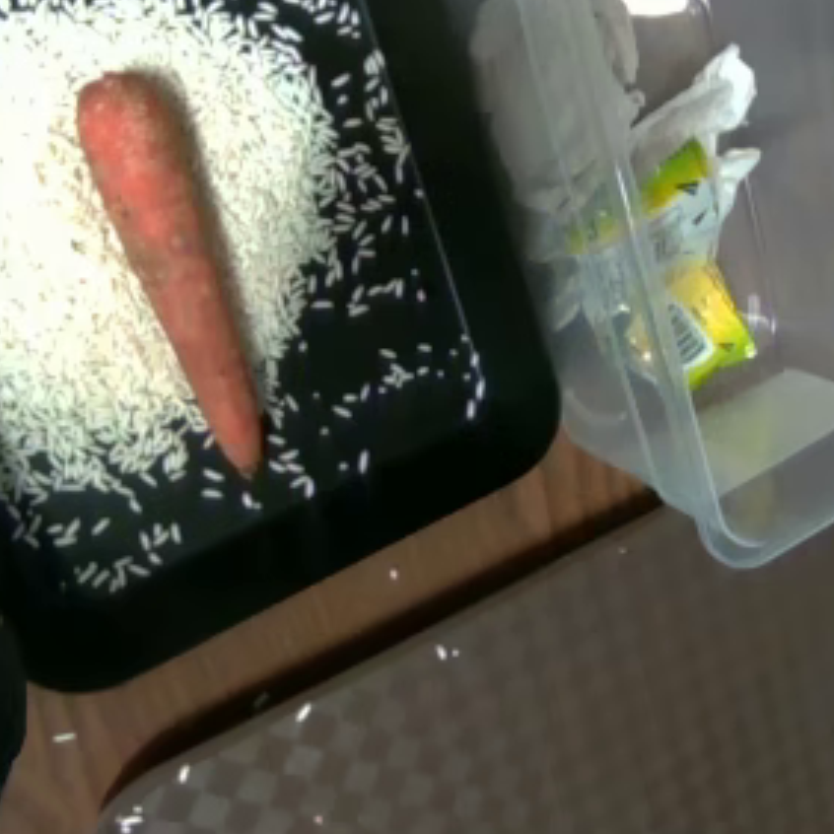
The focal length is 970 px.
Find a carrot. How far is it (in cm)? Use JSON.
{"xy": [134, 140], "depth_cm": 27.1}
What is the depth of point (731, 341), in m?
0.389
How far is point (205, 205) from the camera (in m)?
0.304
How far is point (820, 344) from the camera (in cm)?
39.5
